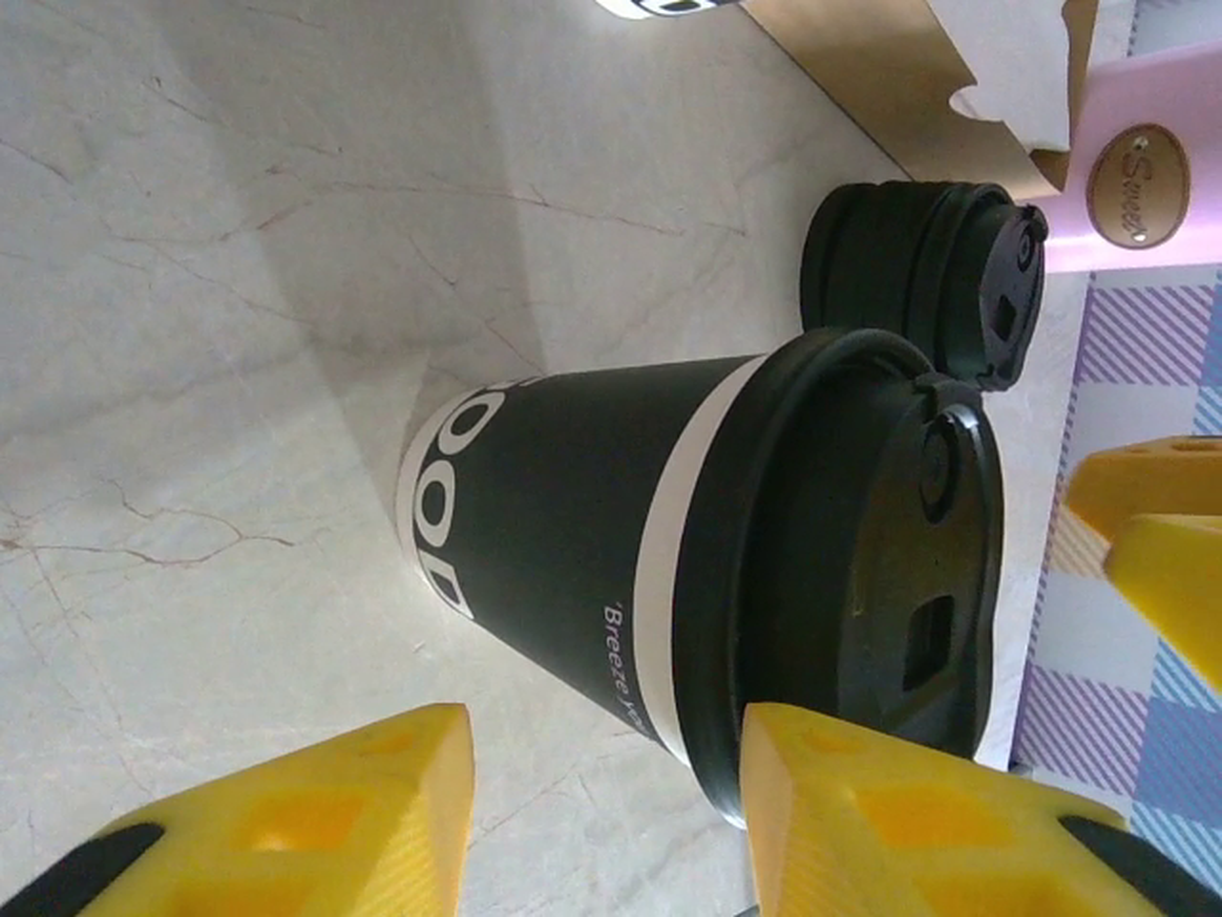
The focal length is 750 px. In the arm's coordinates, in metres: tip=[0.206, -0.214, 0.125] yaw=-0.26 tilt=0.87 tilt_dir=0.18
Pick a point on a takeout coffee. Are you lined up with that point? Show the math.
Takeout coffee: at (611, 545)
Spot straight below the gripper: (247, 582)
Offset right in the image ≈ 0.021 m
Offset up in the image ≈ 0.018 m
Image right, in the arm's axes = (cos(yaw), sin(yaw)) = (cos(-0.26), sin(-0.26)) = (0.966, -0.257)
Image up, in the arm's axes = (-sin(yaw), cos(yaw)) = (0.257, 0.966)
Move = offset right × image right + offset up × image up = 0.021 × (0.966, -0.257) + 0.018 × (0.257, 0.966) = (0.025, 0.012) m
New position = tip + move = (0.206, -0.214) + (0.025, 0.012) = (0.231, -0.202) m
Distance to move = √(0.025² + 0.012²) = 0.028 m
Lined up (within 0.02 m)? 0.028 ≥ 0.02, so no
